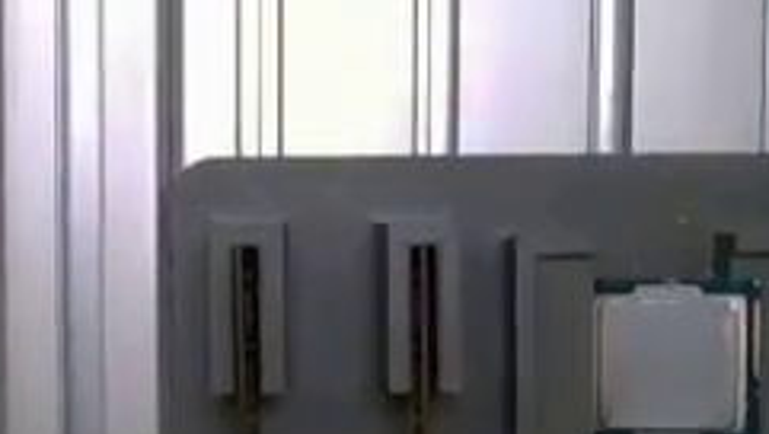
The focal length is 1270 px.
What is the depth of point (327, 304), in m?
0.272
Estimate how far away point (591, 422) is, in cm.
27.0
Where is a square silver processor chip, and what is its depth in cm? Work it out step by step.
Location: (668, 339)
Edges: (598, 362), (751, 362)
Apparent span = 751 - 598 = 153 px
Real span ≈ 3.2 cm
Distance = focal length · real span / apparent span = 1270 · 3.2 / 153 = 26.6 cm
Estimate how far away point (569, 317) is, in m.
0.268
